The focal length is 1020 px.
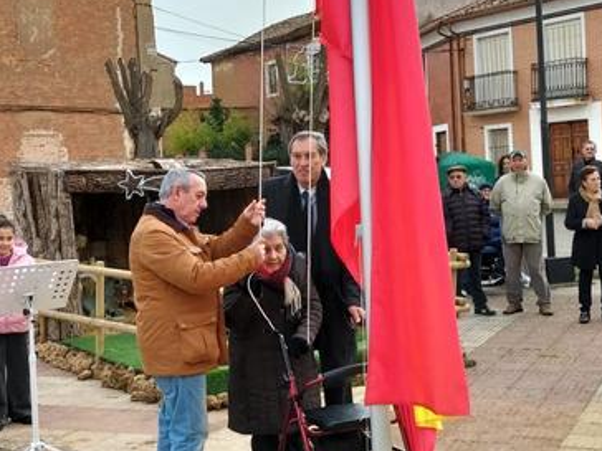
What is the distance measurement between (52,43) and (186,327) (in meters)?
20.0

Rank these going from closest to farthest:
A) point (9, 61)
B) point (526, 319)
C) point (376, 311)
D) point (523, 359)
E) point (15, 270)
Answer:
point (376, 311) < point (15, 270) < point (523, 359) < point (526, 319) < point (9, 61)

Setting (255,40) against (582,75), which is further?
(255,40)

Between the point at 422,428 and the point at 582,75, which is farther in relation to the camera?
the point at 582,75

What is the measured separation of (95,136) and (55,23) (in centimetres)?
275

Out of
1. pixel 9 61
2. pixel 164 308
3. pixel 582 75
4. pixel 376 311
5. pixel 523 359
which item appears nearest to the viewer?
pixel 376 311

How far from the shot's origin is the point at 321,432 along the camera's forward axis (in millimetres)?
4742

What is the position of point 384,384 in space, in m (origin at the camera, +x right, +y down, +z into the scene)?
(0.31, 0.59, 3.84)

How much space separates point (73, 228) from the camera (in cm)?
1050

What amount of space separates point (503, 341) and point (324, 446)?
15.6 ft

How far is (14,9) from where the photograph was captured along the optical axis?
896 inches

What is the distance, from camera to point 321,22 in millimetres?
3886

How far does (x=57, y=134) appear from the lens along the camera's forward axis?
2352 centimetres

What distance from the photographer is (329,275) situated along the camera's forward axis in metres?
5.36

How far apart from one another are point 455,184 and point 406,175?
708 cm

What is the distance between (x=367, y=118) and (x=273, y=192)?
1.75m

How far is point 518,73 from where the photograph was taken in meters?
32.5

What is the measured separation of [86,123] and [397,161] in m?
21.1

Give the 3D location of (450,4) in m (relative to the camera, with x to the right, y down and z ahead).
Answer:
(6.16, -9.11, 41.43)

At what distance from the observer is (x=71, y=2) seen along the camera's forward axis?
23.6 m

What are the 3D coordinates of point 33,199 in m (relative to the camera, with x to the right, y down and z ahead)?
(-2.76, -0.28, 10.75)

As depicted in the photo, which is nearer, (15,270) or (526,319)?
(15,270)

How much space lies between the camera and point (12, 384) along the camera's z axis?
23.9 feet
